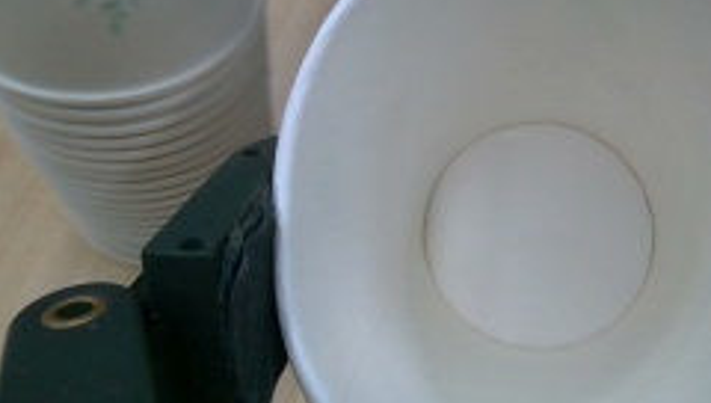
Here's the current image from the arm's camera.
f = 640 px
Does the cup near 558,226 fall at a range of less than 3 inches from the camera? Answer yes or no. no
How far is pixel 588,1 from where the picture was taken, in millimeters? Roughly 86 millimeters.
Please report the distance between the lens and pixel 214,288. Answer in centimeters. Close to 7.0 centimeters.
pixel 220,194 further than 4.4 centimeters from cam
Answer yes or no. yes
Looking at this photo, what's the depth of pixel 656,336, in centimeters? 9.2 centimeters, roughly.
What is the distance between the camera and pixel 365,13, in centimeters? Maybe 8.3 centimeters.
